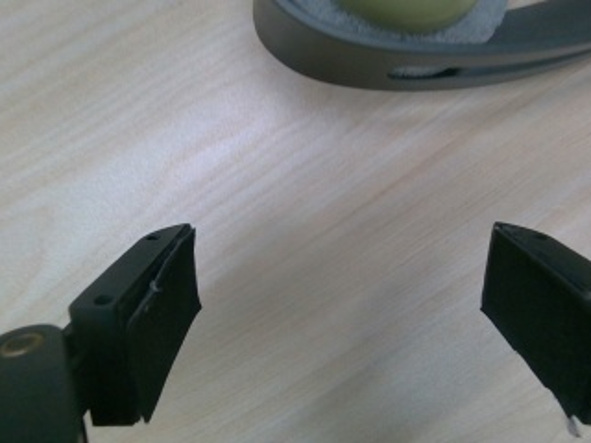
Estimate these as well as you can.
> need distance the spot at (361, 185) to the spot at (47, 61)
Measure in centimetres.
Close to 12.3 cm.
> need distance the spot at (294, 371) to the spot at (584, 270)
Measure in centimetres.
Close to 11.1 cm.
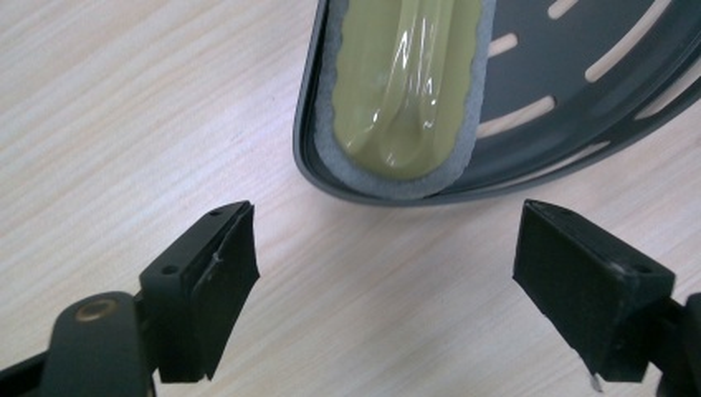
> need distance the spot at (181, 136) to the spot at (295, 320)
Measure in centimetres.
Close to 11.8 cm.
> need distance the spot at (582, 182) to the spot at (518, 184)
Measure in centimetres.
Close to 4.8 cm.
